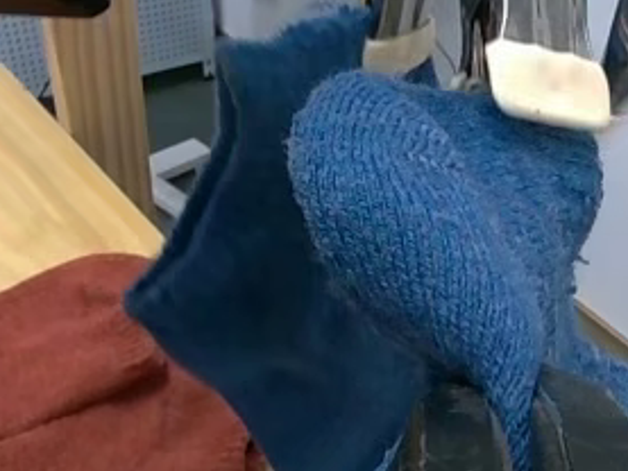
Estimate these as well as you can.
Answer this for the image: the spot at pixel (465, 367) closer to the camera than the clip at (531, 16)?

yes

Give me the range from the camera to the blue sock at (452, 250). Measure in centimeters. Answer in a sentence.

Seen from the camera, the blue sock at (452, 250) lies at a depth of 9.6cm.

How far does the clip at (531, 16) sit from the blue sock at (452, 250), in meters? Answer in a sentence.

The real-world distance between the blue sock at (452, 250) and the clip at (531, 16) is approximately 0.050m.

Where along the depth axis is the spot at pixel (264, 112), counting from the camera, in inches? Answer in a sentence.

The depth of the spot at pixel (264, 112) is 6.9in.

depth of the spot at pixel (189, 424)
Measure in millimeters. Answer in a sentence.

Measured from the camera, the spot at pixel (189, 424) is 315mm away.

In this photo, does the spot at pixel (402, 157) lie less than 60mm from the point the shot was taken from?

no

